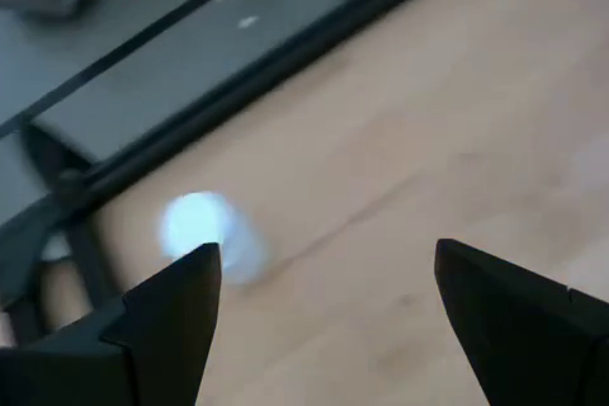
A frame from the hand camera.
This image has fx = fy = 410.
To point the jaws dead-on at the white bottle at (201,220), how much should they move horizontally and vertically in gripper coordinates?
5.4 centimeters left; 3.3 centimeters down
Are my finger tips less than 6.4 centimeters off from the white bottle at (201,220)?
no
